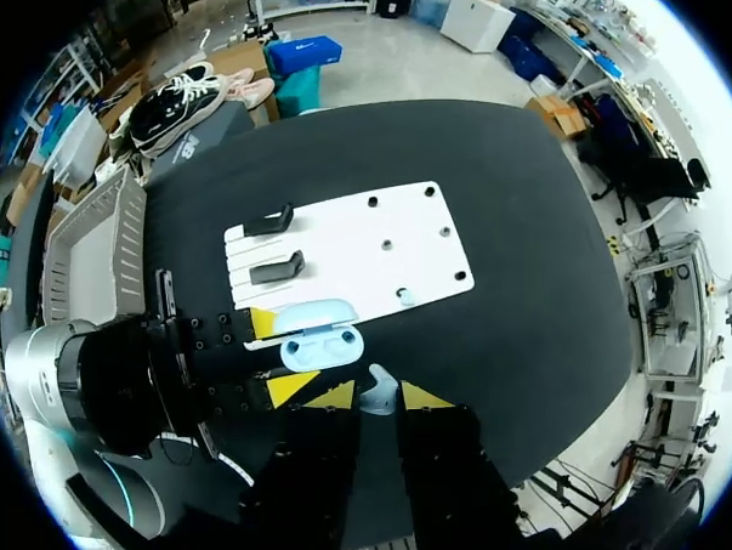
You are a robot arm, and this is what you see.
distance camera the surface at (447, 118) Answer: About 37.9 centimeters from the camera.
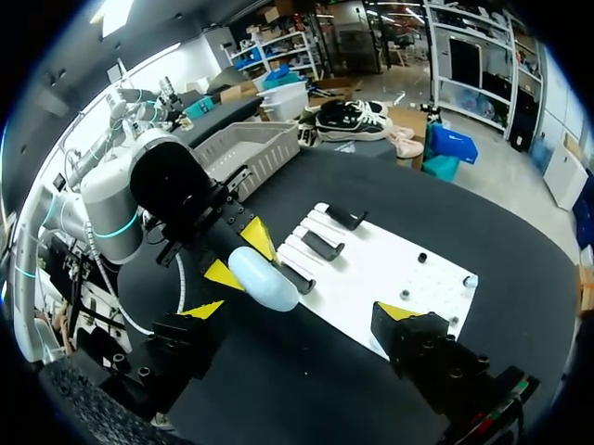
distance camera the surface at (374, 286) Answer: About 23.8 centimeters from the camera.
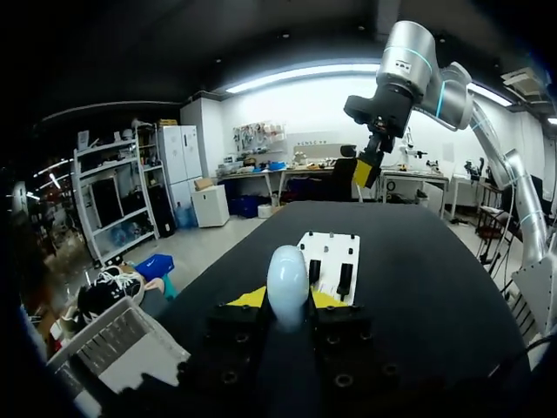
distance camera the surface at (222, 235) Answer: About 247.7 centimeters from the camera.
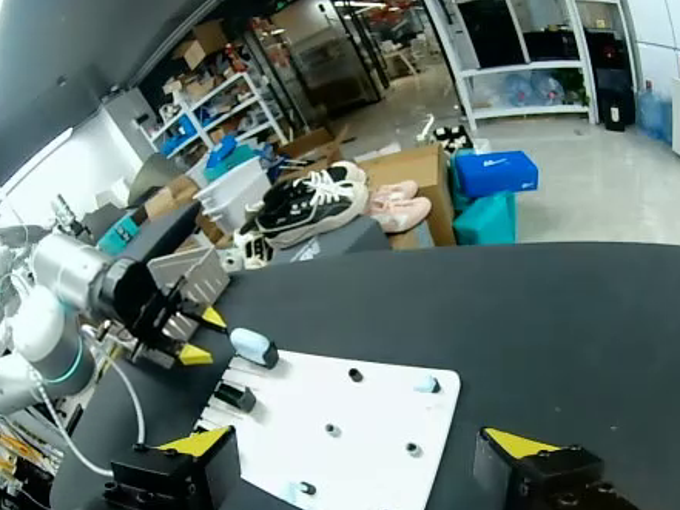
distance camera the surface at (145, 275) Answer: About 34.8 centimeters from the camera.
